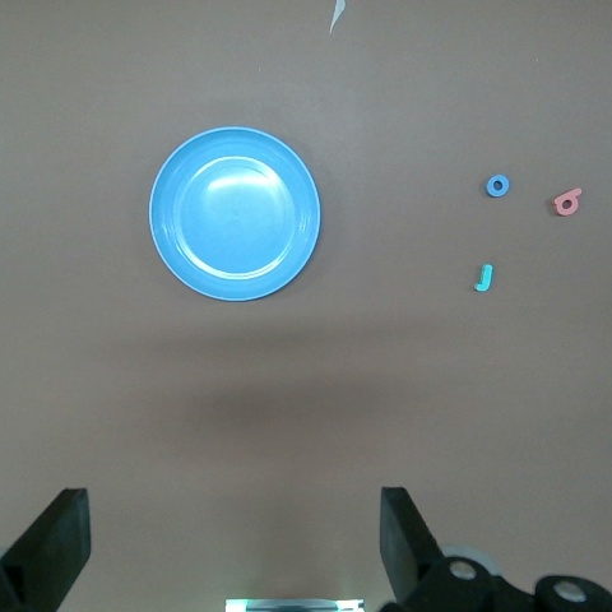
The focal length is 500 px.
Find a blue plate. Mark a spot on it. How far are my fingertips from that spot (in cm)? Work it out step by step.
Where the fingertips would meet: at (236, 498), depth ≈ 16.4 cm
Blue plate: at (233, 196), depth ≈ 58.2 cm
Forward = object depth − fingertip depth = 58.2 − 16.4 = 41.8 cm
Right of the fingertips ≈ -3.0 cm
Down from the fingertips ≈ -19.7 cm
Straight-line distance = √(forward² + right² + down²) = √(41.8² + (-3.0)² + (-19.7)²) = 46.3 cm
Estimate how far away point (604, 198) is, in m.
0.574
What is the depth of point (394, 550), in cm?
13.3
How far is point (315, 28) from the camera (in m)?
0.549
